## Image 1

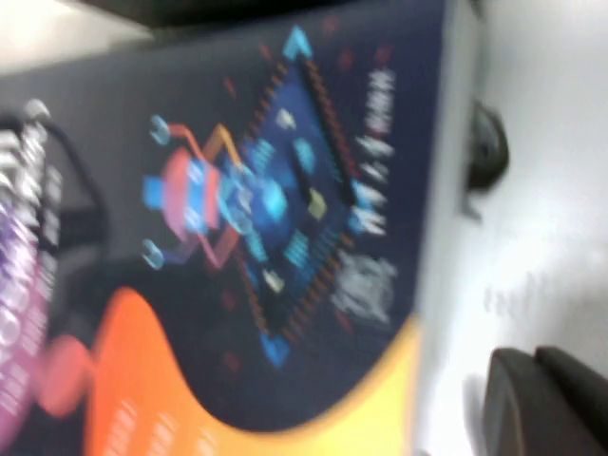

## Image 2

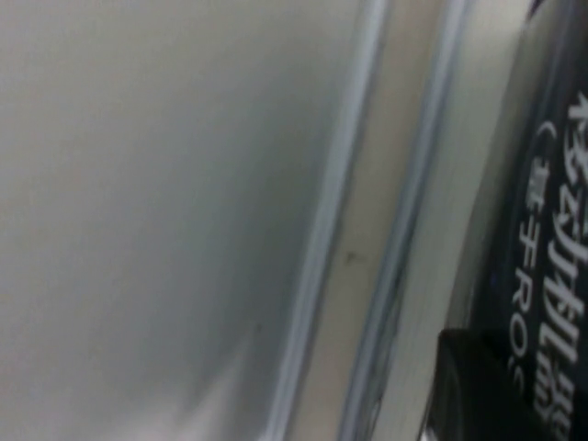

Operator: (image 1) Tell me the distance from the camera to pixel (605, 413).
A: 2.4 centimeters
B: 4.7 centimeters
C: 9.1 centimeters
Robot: C
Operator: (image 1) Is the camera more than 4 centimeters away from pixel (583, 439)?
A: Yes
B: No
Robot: A
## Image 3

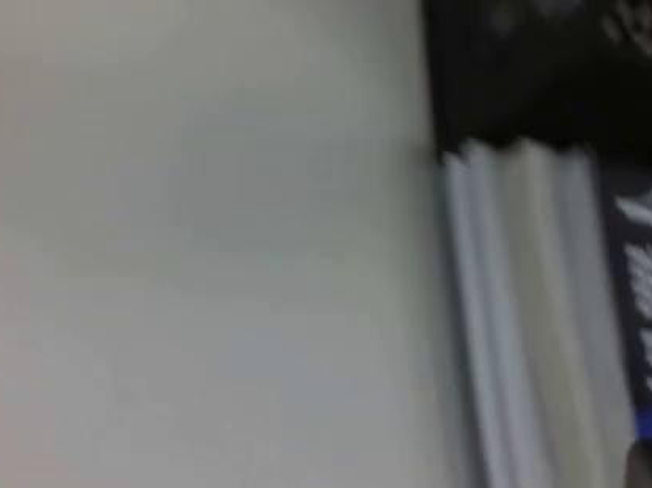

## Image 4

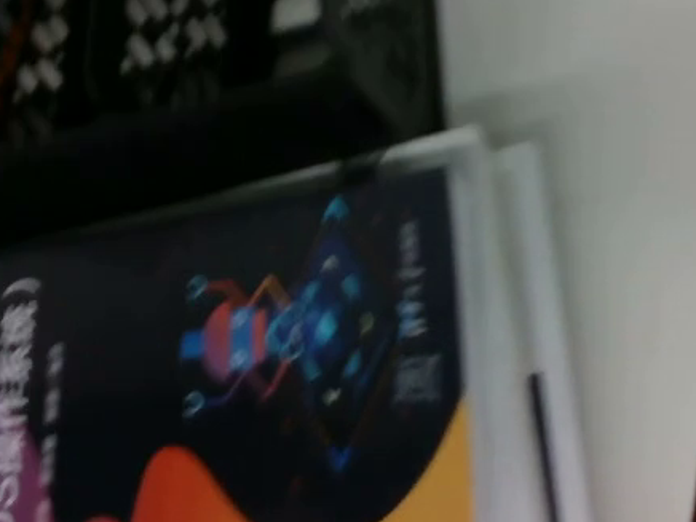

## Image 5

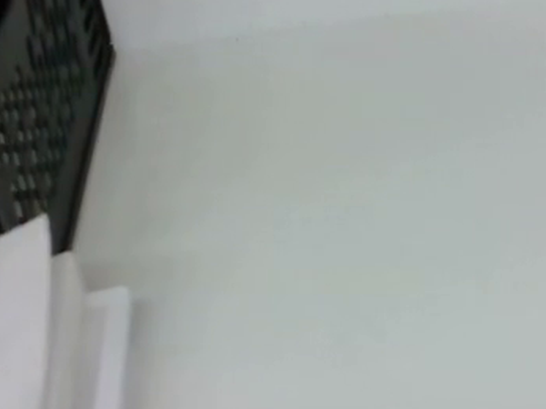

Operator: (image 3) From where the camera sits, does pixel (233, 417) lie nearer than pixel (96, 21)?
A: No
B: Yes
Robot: B
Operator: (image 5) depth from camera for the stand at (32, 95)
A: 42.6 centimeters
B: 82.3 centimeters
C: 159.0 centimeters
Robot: A
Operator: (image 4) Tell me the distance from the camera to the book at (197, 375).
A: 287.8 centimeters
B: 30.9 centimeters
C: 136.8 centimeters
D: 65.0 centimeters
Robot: B
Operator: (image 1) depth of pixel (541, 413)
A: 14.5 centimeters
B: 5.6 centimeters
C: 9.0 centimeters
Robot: C
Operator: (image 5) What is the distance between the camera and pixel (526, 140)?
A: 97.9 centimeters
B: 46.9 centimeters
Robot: B
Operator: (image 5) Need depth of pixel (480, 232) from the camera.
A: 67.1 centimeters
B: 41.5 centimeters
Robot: B
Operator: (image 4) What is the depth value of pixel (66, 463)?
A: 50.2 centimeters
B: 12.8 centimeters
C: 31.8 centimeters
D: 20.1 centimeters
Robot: C
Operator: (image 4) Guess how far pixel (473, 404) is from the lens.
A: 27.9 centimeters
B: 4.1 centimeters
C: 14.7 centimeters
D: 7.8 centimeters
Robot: A
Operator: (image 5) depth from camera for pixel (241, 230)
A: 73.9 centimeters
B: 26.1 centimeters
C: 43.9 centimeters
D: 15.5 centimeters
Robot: C
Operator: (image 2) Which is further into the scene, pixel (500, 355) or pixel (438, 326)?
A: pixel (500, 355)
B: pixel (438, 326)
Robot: B
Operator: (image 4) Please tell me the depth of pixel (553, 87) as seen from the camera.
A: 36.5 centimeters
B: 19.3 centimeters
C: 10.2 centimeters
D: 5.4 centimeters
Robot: A
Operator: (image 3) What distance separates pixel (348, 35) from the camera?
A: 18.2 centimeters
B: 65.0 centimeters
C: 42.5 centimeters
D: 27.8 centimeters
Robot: C
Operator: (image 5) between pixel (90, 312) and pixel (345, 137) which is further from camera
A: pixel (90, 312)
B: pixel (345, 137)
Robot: B
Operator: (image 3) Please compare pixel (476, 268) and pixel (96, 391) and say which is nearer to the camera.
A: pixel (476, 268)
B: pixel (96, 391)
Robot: B
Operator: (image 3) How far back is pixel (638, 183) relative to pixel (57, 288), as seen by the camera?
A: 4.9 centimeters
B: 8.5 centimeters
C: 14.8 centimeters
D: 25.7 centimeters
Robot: B
